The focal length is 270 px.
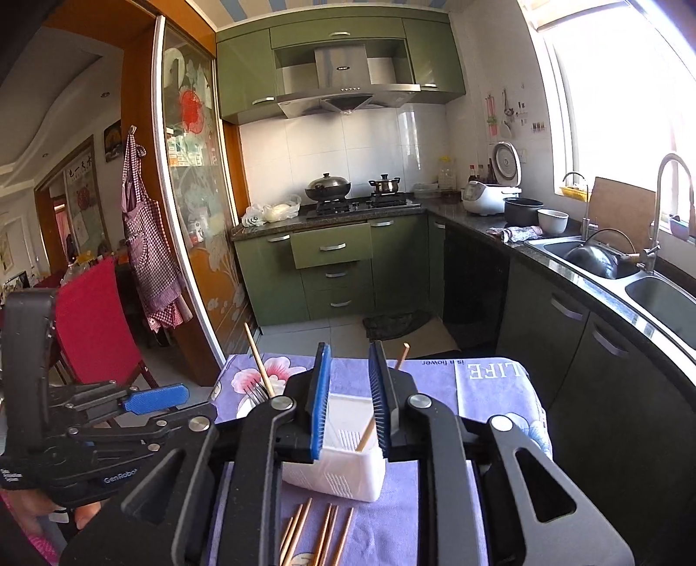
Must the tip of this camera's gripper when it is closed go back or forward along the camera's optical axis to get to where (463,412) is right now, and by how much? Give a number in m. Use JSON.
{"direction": "forward", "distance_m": 0.239}

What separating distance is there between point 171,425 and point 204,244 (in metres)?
1.393

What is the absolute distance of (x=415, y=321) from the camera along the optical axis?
1.860 m

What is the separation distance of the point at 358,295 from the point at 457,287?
2.333 ft

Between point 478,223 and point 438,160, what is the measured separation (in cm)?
119.3

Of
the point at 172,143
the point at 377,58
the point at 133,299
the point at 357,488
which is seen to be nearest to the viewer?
the point at 357,488

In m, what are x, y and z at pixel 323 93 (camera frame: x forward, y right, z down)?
(1.364, -0.141, -1.221)

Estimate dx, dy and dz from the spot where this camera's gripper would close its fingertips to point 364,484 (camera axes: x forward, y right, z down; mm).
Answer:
(93, 18, 167)

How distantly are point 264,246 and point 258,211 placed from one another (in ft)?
1.090

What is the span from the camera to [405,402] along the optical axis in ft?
0.266

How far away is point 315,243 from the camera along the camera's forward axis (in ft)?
5.148

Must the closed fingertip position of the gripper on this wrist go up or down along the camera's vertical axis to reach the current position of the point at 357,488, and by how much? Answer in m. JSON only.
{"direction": "down", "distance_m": 0.183}

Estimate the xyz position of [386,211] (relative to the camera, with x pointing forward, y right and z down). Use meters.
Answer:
(1.608, 0.250, -0.472)

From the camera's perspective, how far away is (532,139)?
106.3 cm

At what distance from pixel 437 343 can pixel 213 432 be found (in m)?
1.703

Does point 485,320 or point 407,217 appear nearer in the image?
point 485,320

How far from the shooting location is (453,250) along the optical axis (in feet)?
4.322

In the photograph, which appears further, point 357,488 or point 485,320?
point 485,320

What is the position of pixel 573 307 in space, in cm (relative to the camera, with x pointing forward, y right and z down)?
(52.0, 60.6, 5.2)

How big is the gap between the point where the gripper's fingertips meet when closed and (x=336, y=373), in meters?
0.397

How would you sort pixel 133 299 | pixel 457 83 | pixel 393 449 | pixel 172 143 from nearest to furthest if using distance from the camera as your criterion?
pixel 393 449
pixel 172 143
pixel 457 83
pixel 133 299

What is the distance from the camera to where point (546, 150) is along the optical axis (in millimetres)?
997

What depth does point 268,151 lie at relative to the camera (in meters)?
1.899

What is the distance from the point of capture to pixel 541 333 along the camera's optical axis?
2.220 feet

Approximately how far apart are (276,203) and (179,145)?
1.075 m

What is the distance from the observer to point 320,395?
8.6cm

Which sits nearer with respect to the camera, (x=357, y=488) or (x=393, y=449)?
(x=393, y=449)
